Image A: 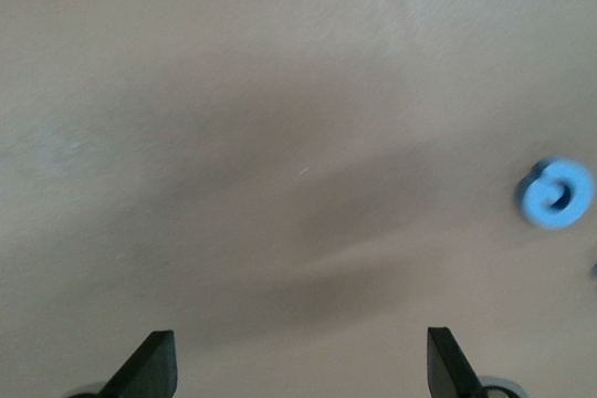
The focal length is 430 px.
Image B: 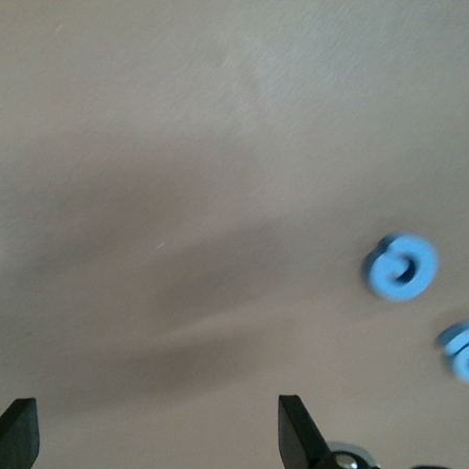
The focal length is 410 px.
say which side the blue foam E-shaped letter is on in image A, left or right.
right

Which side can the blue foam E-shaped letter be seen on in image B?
right

